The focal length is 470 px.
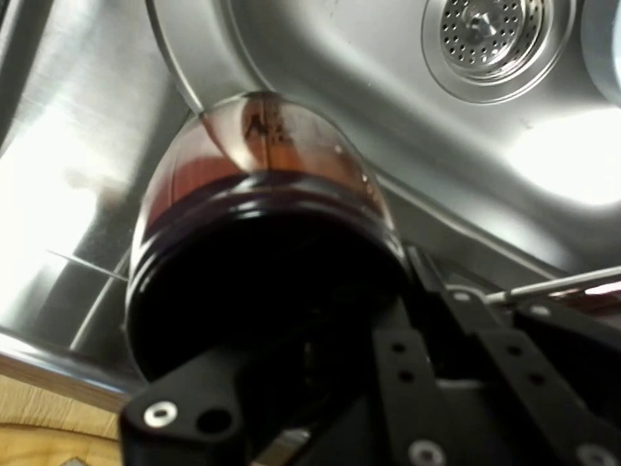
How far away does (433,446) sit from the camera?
70 mm

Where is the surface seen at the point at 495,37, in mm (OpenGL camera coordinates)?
(139, 147, -362)

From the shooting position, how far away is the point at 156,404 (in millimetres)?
87

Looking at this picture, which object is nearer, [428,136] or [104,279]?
[104,279]

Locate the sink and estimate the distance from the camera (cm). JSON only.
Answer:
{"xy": [372, 110], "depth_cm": 36.4}

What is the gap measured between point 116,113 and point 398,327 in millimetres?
186

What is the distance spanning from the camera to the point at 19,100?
0.225m

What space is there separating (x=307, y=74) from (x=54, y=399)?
26.7 centimetres

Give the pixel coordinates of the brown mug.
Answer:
[262,146]

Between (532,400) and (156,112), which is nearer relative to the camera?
(532,400)

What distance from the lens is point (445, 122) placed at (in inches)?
15.07

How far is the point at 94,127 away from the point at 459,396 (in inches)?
8.42

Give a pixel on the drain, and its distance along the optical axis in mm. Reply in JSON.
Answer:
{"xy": [482, 30], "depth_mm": 358}

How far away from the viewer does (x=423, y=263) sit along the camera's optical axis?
0.154 m

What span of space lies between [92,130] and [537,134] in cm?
33.9

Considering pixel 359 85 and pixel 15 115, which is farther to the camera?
pixel 359 85

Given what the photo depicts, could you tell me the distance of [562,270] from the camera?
0.998 feet

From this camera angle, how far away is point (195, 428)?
8.4 cm

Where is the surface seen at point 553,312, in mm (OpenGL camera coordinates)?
(60, -20, -120)

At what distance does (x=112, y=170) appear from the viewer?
245 mm
